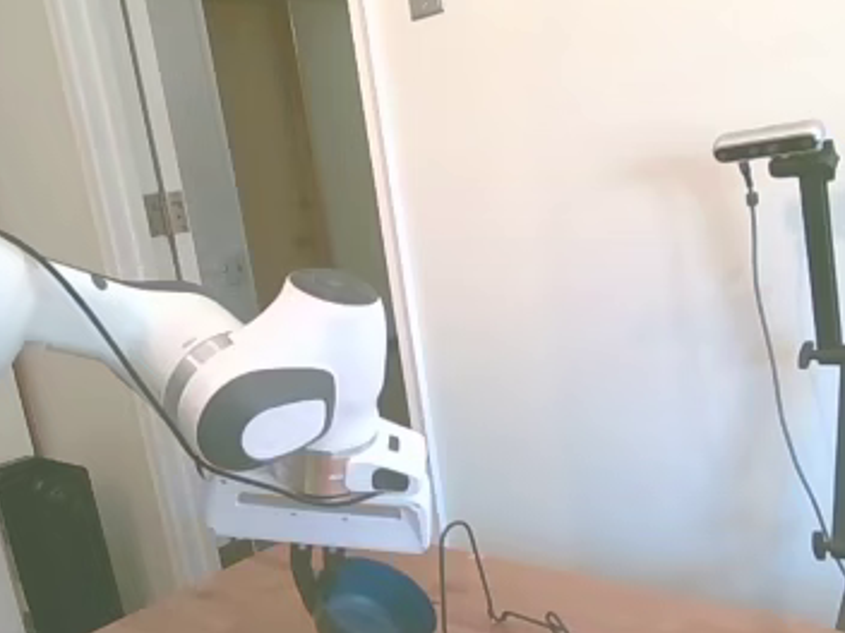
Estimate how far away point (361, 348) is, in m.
0.71
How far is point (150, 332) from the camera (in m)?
0.70
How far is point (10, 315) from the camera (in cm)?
51.6
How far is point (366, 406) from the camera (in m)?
0.75
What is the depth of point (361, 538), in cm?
83.7
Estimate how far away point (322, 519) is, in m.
0.82
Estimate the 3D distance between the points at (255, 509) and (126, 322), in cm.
20.2
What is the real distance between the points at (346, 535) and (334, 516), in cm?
2.3
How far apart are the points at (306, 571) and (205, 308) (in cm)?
27.4
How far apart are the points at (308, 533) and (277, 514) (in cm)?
3.3
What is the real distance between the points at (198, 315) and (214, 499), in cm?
18.0
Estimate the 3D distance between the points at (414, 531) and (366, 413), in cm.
13.1
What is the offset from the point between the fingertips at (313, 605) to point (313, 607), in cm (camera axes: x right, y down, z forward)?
0.2, -0.1, -1.4
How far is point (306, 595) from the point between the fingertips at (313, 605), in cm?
2.7
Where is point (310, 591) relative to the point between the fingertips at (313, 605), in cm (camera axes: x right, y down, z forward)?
0.2, -1.9, -2.6
